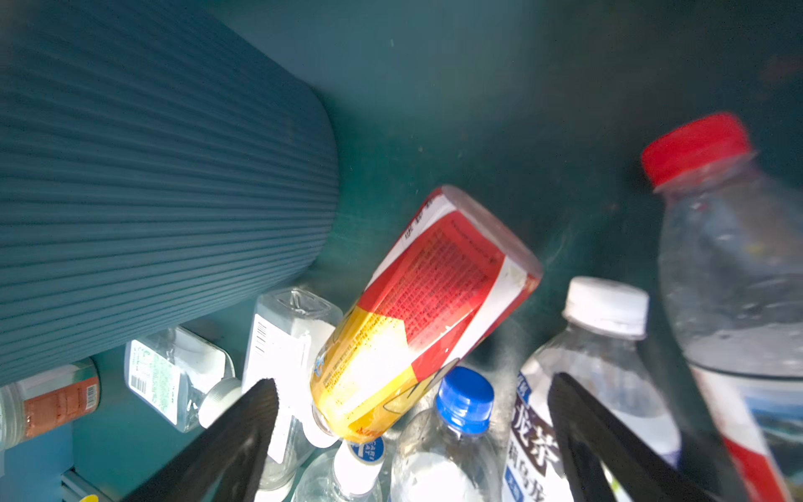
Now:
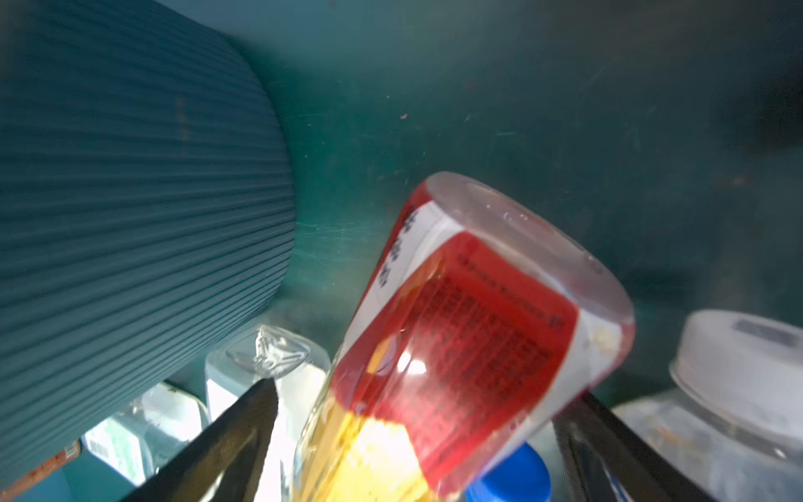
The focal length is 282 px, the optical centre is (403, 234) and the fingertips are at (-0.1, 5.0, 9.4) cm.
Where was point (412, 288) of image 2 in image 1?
[423, 238]
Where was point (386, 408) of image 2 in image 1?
[394, 309]
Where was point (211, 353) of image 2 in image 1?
[261, 295]
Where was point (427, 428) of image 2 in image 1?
[417, 321]
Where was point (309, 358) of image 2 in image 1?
[327, 312]
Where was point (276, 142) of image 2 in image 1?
[333, 156]
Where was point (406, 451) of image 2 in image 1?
[401, 337]
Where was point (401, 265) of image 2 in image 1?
[420, 226]
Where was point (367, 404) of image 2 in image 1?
[383, 307]
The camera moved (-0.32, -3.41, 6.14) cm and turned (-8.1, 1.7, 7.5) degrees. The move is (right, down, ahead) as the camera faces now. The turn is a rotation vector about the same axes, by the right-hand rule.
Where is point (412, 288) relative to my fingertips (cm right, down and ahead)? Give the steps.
In image 1: (423, 238)
Lens distortion: small
Without the rotation = (423, 238) rotated by (8.1, -1.7, -7.5) degrees = (412, 196)
Disparity in y = 196 - 288 = -92 px
Pixels from centre = 196 - 234 = -38 px
Depth = (focal length · move down - pixels from centre · move ahead) / disparity = (282 · (-3.41) - (-38) · 6.14) / (-92) = (-961.62 - (-233.32)) / (-92) = -728.3 / (-92) = 7.9 cm
Right of the camera = (x - centre x) · depth / focal length = (412 - 403) · 7.9 / 282 = 0.3 cm
Down from the camera = (y - centre y) · depth / focal length = (288 - 234) · 7.9 / 282 = 1.5 cm
From the fingertips = (right, down, depth) - fingertips = (0.3, 1.5, 7.9) - (-0.1, 5.0, 9.4) = (0.4, -3.5, -1.5) cm
Between the fingers? no
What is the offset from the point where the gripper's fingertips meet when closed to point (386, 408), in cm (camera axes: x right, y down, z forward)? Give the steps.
In image 1: (394, 309)
Lens distortion: small
Without the rotation = (394, 309) rotated by (8.1, -1.7, -7.5) degrees = (393, 269)
Disparity in y = 269 - 408 = -139 px
Pixels from centre = 269 - 234 = 35 px
Depth = (focal length · move down - pixels from centre · move ahead) / disparity = (282 · (-3.41) - 35 · 6.14) / (-139) = (-961.62 - 214.9) / (-139) = -1176.52 / (-139) = 8.5 cm
Right of the camera ≈ -0.5 cm
Down from the camera ≈ 4.9 cm
From the fingertips = (right, down, depth) - fingertips = (-0.5, 4.9, 8.5) - (-0.1, 5.0, 9.4) = (-0.4, -0.1, -0.9) cm
Between the fingers? yes
